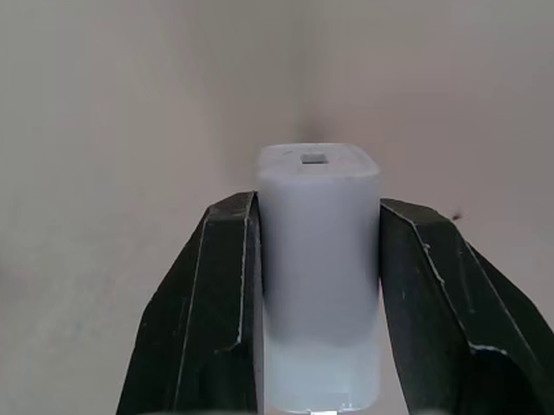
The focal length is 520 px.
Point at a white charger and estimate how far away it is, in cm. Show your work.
Pixel: (317, 268)
Edges: (318, 143), (318, 411)
Span in the image = 411 - 143 = 268 px
Actual span: about 5.1 cm
Distance from the camera = focal length * actual span / span in the image = 520 * 5.1 / 268 = 9.9 cm
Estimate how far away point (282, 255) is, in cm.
9.1
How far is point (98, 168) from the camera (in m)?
0.154
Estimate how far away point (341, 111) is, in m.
0.141
